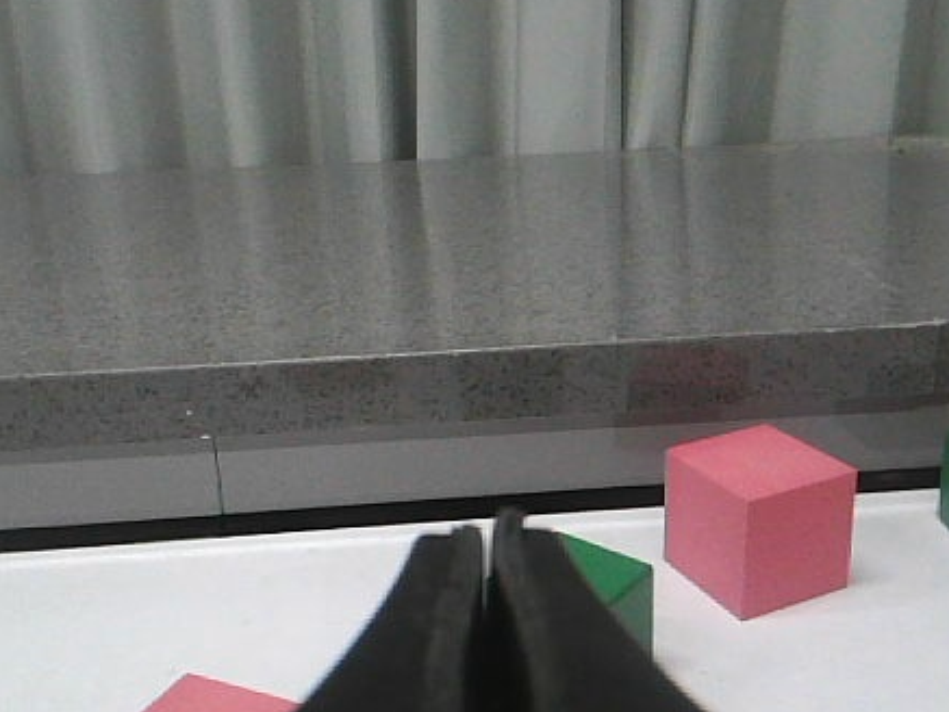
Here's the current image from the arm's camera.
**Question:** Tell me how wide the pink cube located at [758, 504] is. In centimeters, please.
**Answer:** approx. 8.2 cm

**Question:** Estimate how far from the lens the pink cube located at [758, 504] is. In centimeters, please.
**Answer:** approx. 45.8 cm

